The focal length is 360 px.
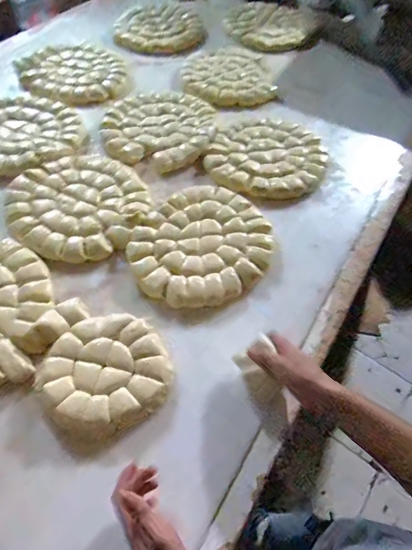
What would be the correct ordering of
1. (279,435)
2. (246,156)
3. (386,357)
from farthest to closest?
(386,357) > (246,156) > (279,435)

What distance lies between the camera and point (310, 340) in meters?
0.614

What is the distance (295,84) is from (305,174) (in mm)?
623

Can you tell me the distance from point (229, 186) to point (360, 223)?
0.278m

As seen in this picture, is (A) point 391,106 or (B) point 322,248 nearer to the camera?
(B) point 322,248

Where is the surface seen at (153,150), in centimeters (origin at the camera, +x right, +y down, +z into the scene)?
(-11.9, -28.0, 80.8)

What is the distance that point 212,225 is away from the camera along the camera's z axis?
700mm

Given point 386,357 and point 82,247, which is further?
point 386,357

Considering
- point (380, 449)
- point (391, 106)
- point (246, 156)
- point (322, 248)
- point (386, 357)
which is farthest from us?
point (386, 357)

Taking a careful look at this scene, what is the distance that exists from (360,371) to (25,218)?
137.4cm

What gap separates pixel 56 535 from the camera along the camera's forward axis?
0.444 m

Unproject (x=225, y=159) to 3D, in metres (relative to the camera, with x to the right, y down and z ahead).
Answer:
(0.042, -0.252, 0.788)

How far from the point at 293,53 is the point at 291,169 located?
1.964 ft

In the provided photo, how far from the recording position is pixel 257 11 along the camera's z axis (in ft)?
4.205

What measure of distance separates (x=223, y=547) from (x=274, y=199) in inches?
23.36

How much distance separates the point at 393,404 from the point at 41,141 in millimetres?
1514

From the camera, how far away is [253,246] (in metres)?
0.660

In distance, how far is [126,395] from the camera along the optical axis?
19.46 inches

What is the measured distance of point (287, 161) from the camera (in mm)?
799

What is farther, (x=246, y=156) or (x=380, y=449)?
(x=246, y=156)

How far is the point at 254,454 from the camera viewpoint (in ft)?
1.642

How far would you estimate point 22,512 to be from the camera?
44.5 cm

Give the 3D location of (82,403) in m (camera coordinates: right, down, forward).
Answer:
(-0.166, 0.173, 0.480)
